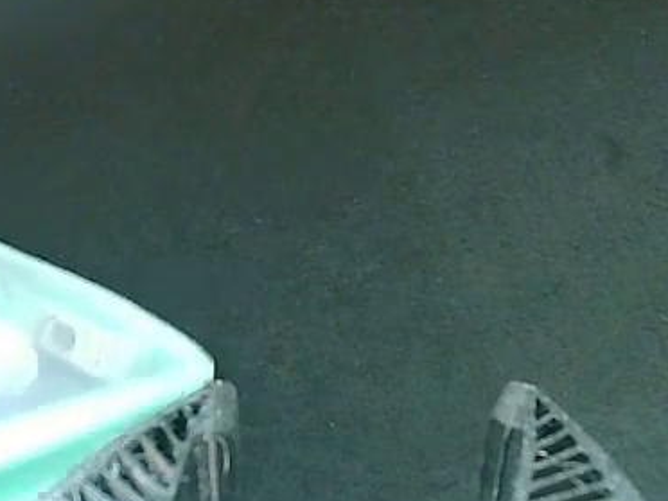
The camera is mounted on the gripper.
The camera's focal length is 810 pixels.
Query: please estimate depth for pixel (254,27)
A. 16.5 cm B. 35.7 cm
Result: B
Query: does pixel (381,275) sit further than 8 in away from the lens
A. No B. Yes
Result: B
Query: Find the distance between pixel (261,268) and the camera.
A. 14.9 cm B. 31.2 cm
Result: B
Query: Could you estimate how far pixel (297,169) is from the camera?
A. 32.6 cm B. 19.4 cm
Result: A
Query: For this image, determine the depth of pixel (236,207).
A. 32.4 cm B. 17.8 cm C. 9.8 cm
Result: A
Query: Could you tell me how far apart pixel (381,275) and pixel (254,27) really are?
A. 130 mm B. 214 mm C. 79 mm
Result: A
